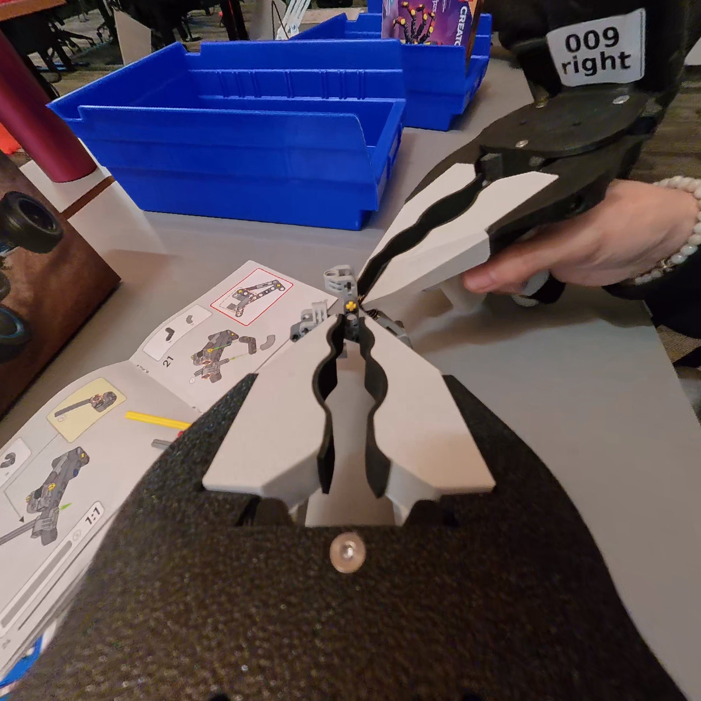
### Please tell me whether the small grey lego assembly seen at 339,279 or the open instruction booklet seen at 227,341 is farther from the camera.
The open instruction booklet

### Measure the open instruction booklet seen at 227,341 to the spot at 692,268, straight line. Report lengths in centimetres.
Around 29.0 cm

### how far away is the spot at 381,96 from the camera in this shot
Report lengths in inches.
Around 14.2 in

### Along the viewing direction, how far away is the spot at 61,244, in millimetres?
Around 222 mm

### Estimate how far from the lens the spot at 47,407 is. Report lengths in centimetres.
Around 19.0 cm

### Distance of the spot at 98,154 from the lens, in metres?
Around 0.290 m

